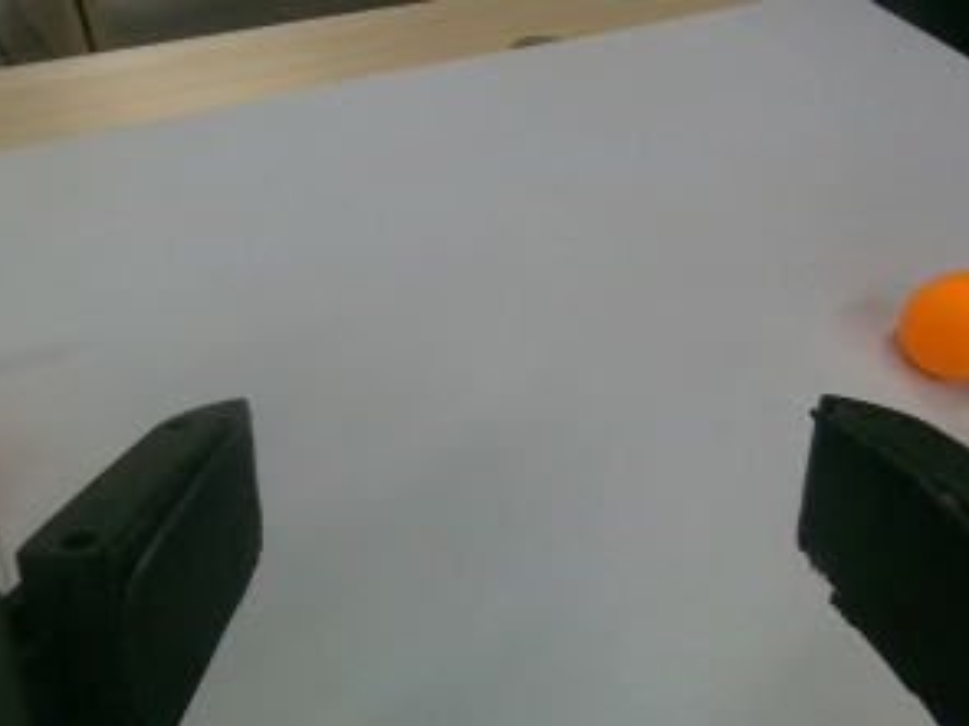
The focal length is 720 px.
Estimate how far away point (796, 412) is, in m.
0.255
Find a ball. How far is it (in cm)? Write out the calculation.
Pixel: (964, 323)
Edge pixels: (960, 271), (960, 379)
Size in the image = 379 - 271 = 108 px
Actual size ≈ 4.0 cm
Distance = focal length * actual size / size in the image = 720 * 4.0 / 108 = 26.7 cm
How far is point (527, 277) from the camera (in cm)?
27.8
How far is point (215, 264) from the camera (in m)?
0.260
